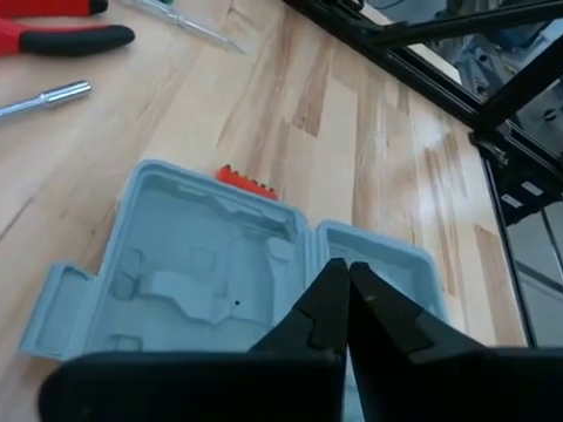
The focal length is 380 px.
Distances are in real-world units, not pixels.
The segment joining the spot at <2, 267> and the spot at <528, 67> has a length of 620 millimeters.
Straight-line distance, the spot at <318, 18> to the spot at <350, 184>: 271 millimeters.
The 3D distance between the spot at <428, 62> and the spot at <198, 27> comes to 362 millimeters.
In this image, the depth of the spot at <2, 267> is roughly 199 millimeters.
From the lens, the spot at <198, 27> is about 377 millimeters away.
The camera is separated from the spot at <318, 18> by 504 millimeters.
